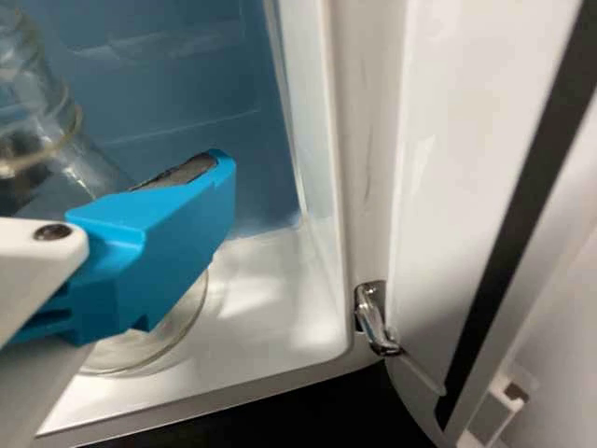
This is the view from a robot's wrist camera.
(1) Camera distance of the spot at (67,426) (inches)?
Solution: The camera is 6.6 in from the spot at (67,426).
(2) i need the depth for the spot at (327,371)
Use inches.
Solution: Its depth is about 7.1 in.
(3) I want to know how far the spot at (89,396) is from the camera. Use inches.
Solution: Close to 6.7 in.
(4) What's the distance from my viewpoint to the spot at (319,369) (inches)?
Solution: Close to 6.9 in.
